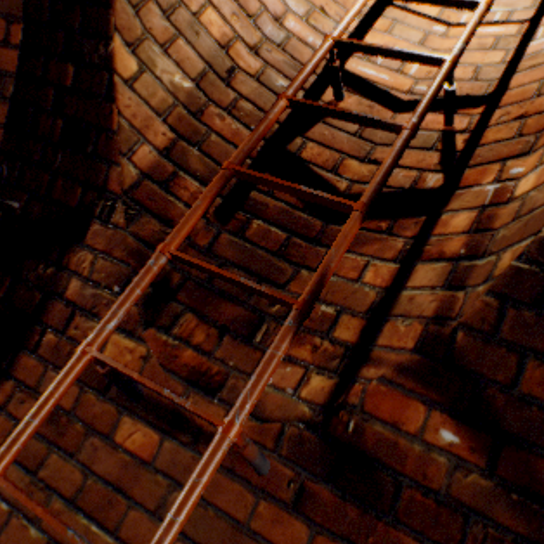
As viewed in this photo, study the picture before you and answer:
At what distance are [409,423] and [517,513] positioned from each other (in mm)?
278

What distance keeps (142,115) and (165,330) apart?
0.69 metres

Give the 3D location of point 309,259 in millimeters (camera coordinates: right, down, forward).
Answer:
(119, -47, 1725)

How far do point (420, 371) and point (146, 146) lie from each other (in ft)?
3.62

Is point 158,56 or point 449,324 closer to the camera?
point 449,324

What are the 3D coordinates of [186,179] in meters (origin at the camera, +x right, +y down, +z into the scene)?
(-0.28, -0.31, 1.82)

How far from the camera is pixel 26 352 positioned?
1.81 meters

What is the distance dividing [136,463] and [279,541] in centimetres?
45

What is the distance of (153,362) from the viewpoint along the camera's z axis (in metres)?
1.62

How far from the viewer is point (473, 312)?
124 cm

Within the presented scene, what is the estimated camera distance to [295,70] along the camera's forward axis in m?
2.06

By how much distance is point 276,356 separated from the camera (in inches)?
48.8

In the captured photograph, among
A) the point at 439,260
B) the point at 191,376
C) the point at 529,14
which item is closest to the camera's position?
the point at 439,260

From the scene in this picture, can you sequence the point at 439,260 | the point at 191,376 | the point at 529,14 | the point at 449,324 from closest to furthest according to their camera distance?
the point at 449,324, the point at 439,260, the point at 191,376, the point at 529,14

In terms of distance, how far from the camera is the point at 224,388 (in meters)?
1.56

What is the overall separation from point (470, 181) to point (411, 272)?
0.35 meters

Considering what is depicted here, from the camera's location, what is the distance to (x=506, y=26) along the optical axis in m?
2.05

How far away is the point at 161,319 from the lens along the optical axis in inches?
65.8

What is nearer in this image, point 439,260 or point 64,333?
point 439,260

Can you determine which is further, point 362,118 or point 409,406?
point 362,118

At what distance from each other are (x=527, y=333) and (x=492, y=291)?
0.37 feet

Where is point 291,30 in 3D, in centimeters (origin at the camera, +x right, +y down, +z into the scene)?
(8, -95, 210)

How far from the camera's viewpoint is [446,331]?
50.0 inches
